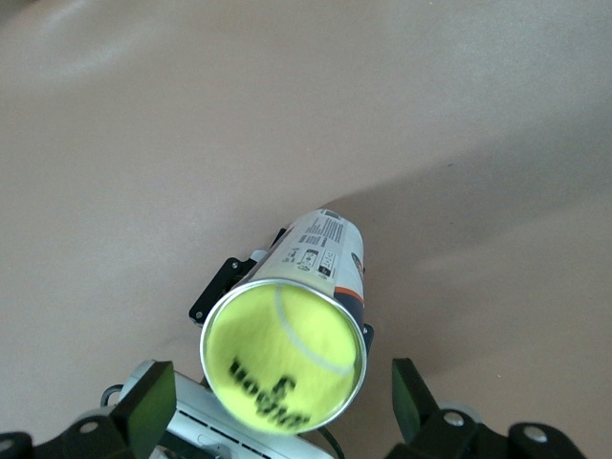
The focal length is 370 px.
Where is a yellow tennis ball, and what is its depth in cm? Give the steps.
Pixel: (279, 348)
Opposite edges: (227, 304), (335, 412)
Span in pixels = √((335 − 227)² + (412 − 304)²) = 153 px
True span ≈ 6.3 cm
Distance from the camera = focal length × true span / span in pixels = 370 × 6.3 / 153 = 15.2 cm
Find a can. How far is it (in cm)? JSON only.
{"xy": [316, 257], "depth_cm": 18.8}
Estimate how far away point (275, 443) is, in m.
0.174
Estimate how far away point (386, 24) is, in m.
0.314
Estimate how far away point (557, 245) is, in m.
0.328
